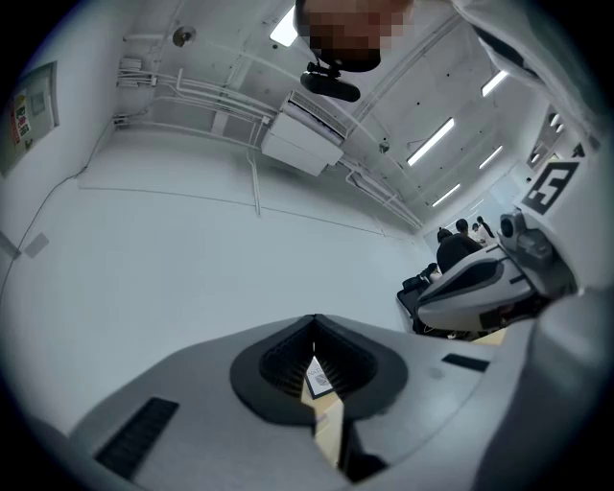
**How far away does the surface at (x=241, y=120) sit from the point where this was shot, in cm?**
About 131.9 cm.

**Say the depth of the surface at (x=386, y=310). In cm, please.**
Depth: 144.4 cm.

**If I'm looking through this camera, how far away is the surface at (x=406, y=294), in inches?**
Approximately 64.0 in.

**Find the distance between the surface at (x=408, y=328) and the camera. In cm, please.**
The camera is 153.0 cm from the surface at (x=408, y=328).

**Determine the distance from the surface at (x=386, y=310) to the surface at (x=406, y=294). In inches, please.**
Estimated: 17.5 in.

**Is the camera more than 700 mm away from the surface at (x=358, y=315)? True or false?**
true

